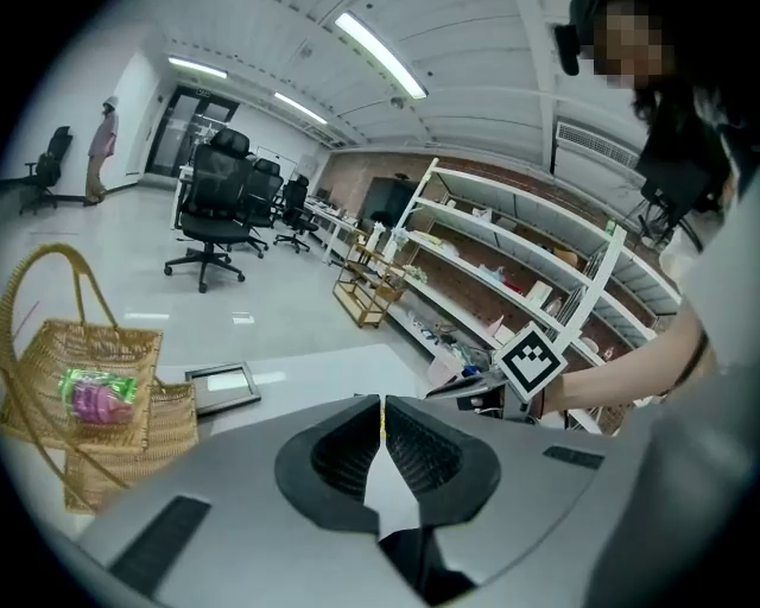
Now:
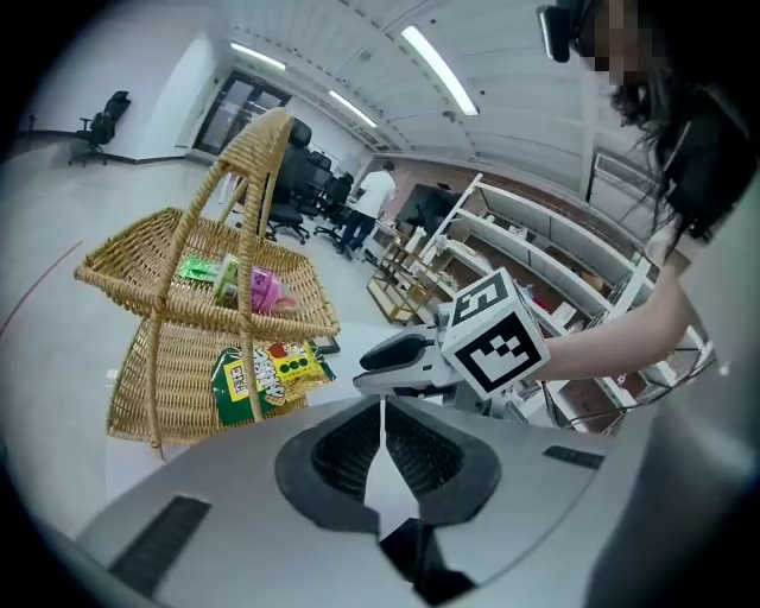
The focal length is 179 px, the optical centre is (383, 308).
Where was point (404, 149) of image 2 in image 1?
[360, 142]
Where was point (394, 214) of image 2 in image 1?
[356, 211]
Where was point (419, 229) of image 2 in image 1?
[378, 226]
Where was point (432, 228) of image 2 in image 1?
[395, 221]
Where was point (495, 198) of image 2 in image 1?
[455, 182]
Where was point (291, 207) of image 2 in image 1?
[238, 225]
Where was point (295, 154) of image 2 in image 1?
[236, 167]
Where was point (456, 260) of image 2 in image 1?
[424, 251]
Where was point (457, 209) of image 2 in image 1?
[416, 198]
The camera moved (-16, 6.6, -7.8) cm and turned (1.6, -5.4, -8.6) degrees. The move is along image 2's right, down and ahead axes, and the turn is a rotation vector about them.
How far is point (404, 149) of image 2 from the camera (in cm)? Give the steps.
In image 1: (360, 142)
Lens distortion: too large to triangulate
Depth by eye ≈ 357.8 cm
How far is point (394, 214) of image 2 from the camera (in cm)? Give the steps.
In image 1: (356, 211)
Lens distortion: too large to triangulate
Depth by eye ≈ 360.1 cm
